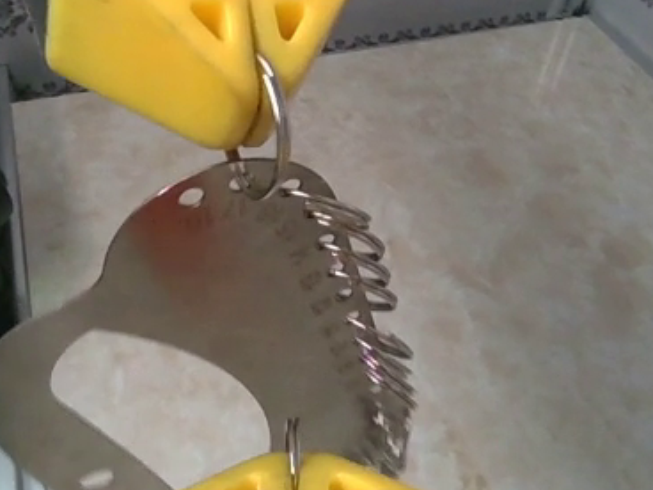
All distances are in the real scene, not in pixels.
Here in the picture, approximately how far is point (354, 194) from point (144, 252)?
0.55 meters

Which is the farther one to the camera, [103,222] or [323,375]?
[103,222]

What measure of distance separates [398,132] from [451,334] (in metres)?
0.24

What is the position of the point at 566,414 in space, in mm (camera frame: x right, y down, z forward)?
(178, 125, 528)

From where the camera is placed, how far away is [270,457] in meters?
0.09

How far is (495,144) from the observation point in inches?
28.34

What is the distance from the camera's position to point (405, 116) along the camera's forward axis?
73.8 cm

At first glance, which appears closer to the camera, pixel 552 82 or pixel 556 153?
pixel 556 153

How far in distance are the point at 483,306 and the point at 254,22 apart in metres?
0.51

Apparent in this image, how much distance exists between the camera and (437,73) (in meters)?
0.79

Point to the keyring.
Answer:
(283, 116)

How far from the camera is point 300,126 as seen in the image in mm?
714

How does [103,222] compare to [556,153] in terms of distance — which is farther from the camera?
[556,153]

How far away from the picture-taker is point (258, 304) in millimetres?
125

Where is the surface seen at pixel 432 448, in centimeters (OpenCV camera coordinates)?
(7.4, 14.3, 50.1)

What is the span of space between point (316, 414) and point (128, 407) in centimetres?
38.9

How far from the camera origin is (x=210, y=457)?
48.1cm

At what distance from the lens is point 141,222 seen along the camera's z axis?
10.8 centimetres
